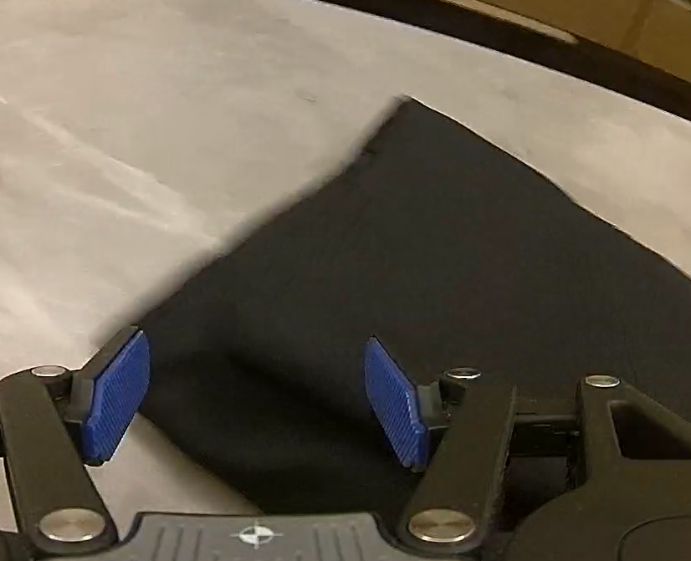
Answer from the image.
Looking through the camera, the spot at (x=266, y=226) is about 26.4 cm away.
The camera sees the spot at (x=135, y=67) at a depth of 32.2 cm.
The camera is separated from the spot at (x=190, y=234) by 25.7 cm.
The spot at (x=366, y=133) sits 33.1 cm from the camera.
